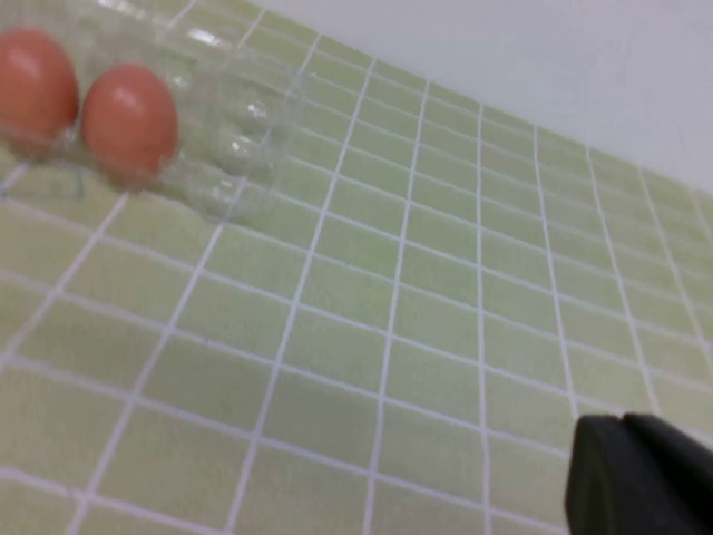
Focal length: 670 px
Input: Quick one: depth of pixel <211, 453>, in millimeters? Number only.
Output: 259
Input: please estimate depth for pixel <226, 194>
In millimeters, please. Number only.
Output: 371
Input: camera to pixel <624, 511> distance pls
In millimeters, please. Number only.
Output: 85
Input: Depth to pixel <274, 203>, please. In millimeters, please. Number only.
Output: 380
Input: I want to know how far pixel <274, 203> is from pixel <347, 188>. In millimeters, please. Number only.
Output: 54
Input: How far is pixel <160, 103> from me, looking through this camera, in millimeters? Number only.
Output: 327
